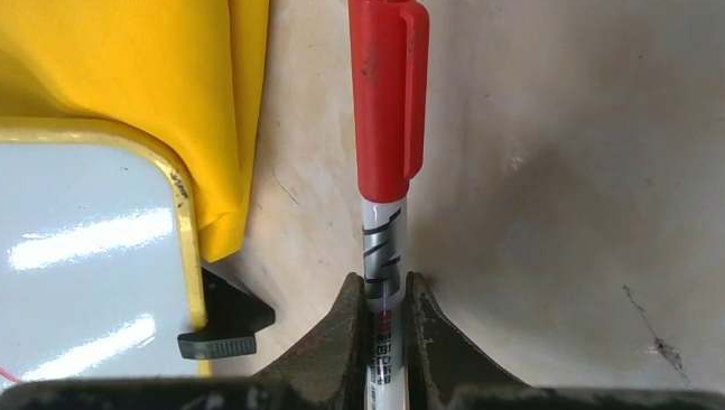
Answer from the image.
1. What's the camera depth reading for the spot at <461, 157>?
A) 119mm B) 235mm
A)
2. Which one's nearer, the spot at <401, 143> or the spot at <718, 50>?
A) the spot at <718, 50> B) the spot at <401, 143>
A)
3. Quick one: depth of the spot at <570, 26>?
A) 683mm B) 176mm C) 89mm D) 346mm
C)
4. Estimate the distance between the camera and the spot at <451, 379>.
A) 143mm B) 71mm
B)
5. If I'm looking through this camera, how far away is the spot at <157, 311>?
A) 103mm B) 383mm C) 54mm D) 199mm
D)
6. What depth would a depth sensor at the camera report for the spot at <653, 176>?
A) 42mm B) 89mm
B)
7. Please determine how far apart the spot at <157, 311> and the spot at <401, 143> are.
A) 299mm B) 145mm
B)
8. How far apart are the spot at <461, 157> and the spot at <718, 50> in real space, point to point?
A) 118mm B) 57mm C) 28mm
B)
